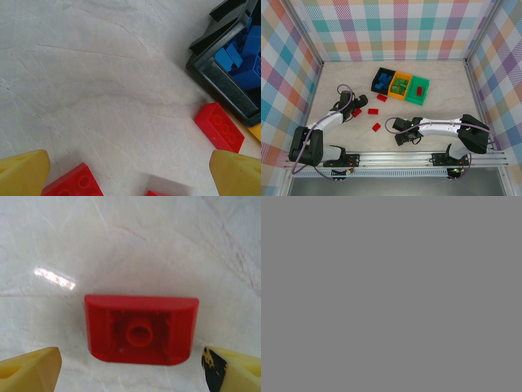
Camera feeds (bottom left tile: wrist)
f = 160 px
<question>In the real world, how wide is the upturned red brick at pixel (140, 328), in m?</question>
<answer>approximately 0.035 meters</answer>
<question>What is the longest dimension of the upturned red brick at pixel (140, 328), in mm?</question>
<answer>approximately 55 millimeters</answer>
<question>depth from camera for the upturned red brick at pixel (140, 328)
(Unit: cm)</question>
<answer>approximately 8.3 centimeters</answer>
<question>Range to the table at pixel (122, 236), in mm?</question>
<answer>approximately 86 millimeters</answer>
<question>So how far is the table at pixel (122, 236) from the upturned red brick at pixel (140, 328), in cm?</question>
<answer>approximately 4.9 centimeters</answer>
